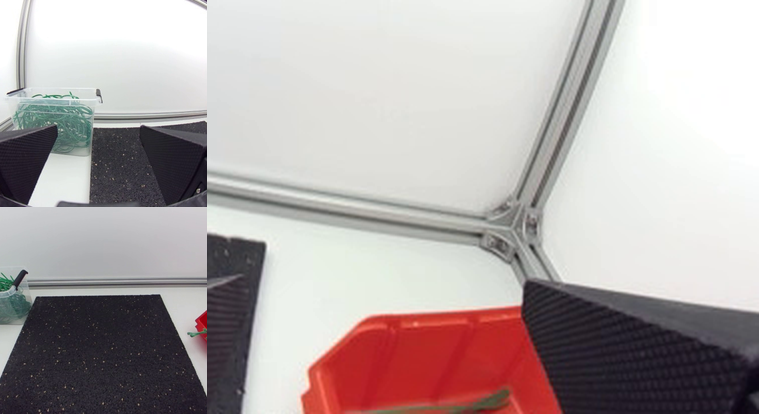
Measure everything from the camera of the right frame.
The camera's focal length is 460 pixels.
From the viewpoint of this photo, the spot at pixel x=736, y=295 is 37.3 cm away.
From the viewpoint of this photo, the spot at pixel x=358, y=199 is 63.2 cm away.
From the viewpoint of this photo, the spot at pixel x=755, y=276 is 35.5 cm away.
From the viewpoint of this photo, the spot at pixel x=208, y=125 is 53.2 cm away.
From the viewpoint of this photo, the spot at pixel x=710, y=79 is 42.7 cm away.
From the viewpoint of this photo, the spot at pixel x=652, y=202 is 49.9 cm away.
